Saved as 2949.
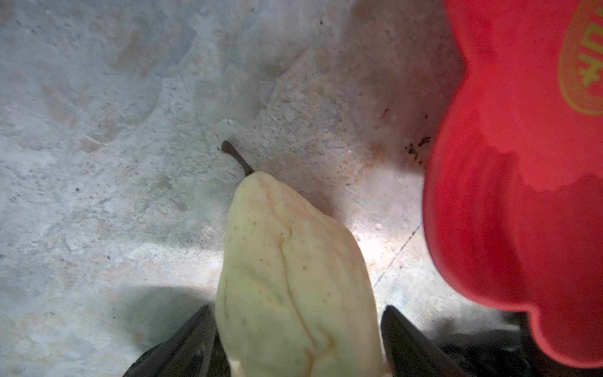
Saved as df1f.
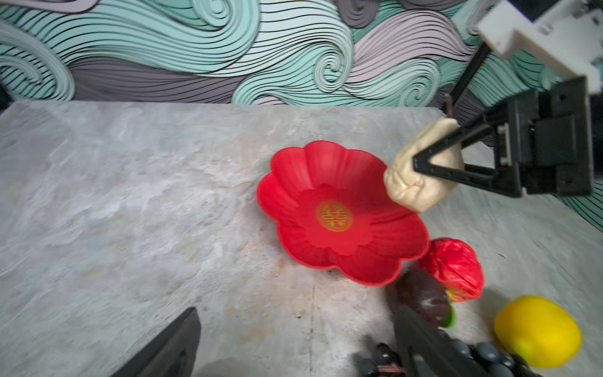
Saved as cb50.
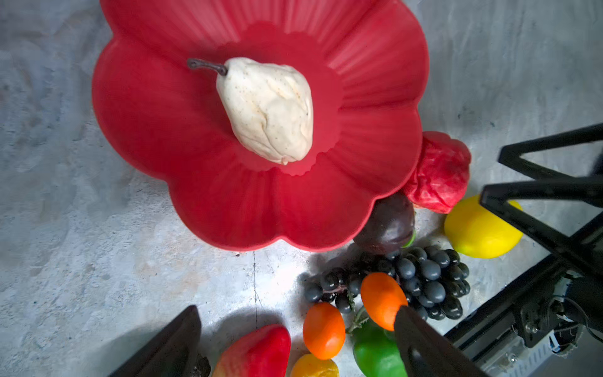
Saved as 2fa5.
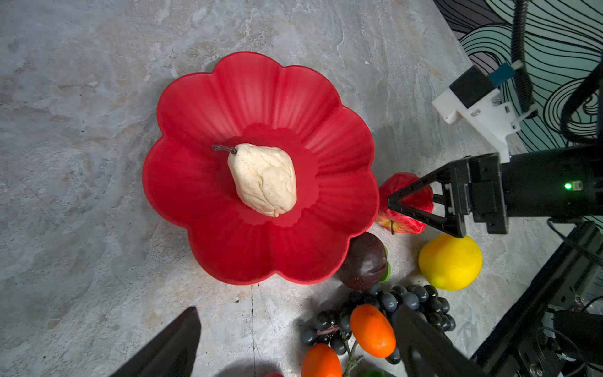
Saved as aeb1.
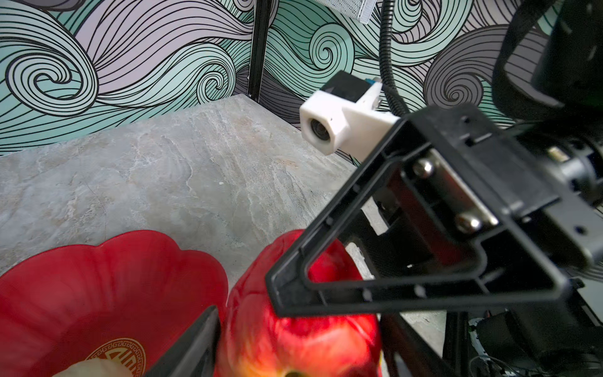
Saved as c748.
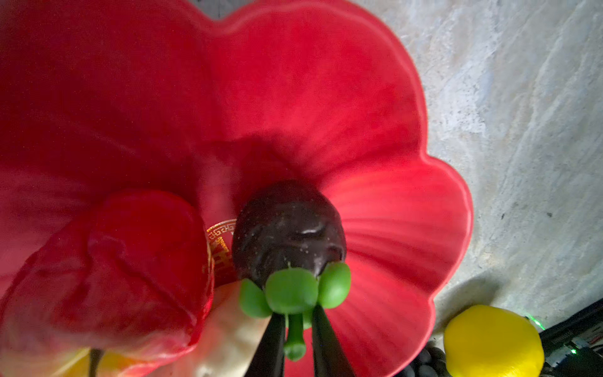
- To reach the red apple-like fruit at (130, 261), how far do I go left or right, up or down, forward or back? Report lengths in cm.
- 5.6 centimeters left, 3.6 centimeters up, 0.6 centimeters back
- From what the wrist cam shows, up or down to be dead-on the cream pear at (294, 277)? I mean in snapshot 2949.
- up
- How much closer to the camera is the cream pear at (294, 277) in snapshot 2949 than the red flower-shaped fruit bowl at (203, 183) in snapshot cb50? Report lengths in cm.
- 9.0 centimeters
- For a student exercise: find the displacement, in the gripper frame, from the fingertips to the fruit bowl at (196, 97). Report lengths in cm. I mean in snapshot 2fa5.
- 10.8 centimeters left, 7.2 centimeters up, 19.1 centimeters forward
